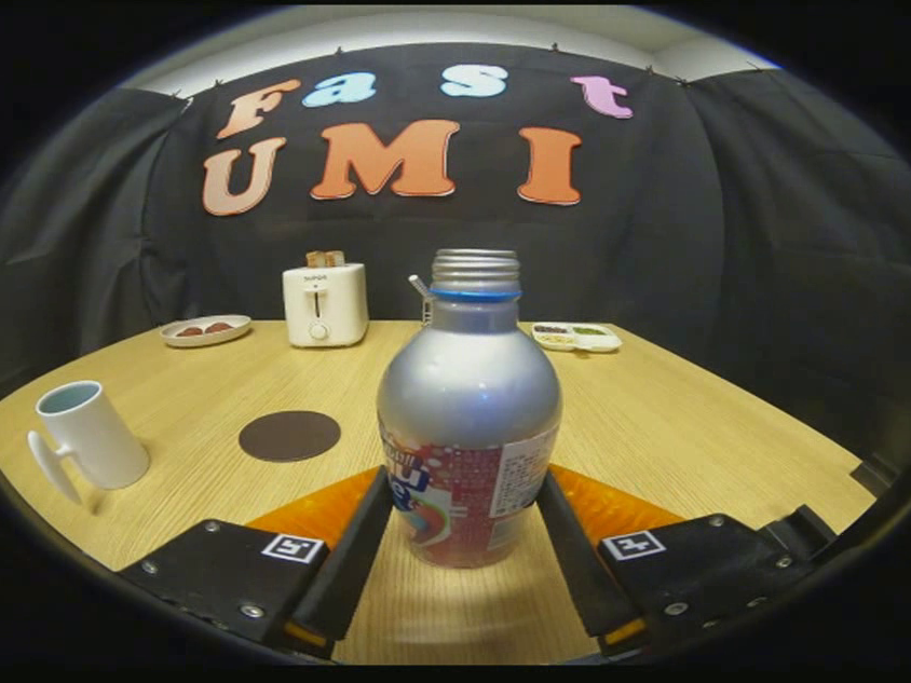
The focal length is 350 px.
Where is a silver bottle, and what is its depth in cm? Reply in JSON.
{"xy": [466, 399], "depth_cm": 10.2}
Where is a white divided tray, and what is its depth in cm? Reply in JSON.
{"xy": [575, 337], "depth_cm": 58.0}
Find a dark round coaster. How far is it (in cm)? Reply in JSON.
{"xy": [289, 436], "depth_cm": 28.3}
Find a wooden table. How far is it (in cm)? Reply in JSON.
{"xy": [682, 423], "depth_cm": 29.3}
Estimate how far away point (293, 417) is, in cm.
32.3
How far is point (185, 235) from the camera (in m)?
0.789
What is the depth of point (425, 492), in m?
0.115
